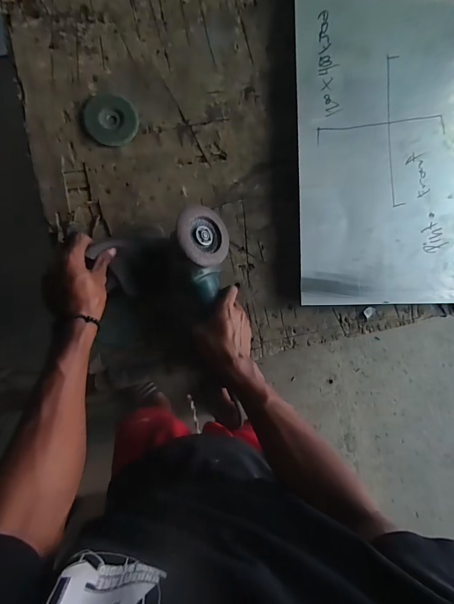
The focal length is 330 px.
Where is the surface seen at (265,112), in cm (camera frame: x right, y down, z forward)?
(7.1, -34.4, 61.5)

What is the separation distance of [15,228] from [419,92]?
154.9 centimetres

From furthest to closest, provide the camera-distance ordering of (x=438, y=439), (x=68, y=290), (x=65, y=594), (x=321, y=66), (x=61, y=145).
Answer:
(x=438, y=439) > (x=321, y=66) > (x=61, y=145) > (x=68, y=290) > (x=65, y=594)

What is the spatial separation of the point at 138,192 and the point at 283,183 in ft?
0.847

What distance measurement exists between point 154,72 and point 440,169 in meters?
0.563

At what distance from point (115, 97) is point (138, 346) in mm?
427

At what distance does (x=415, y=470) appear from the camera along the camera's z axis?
1466 mm

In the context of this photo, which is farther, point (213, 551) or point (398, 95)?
point (398, 95)

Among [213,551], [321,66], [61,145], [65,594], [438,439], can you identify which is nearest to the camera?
[65,594]

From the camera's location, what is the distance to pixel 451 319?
4.905 feet

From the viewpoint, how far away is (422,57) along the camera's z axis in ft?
2.126

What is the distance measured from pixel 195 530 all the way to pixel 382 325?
0.489 metres

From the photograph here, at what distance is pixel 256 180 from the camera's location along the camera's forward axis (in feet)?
2.008

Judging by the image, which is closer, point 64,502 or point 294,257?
point 64,502

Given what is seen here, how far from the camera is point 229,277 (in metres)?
0.598

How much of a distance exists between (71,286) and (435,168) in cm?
68.7

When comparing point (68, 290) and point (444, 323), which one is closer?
point (68, 290)

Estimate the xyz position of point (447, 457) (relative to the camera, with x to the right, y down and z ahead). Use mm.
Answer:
(1013, 718, 1484)

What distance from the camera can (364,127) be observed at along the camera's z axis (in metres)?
0.638

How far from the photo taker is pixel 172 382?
1.233 m

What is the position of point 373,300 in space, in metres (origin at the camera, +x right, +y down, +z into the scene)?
(0.275, -0.001, 0.618)

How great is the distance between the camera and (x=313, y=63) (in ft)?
2.040

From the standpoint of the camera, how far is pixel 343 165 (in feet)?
2.067
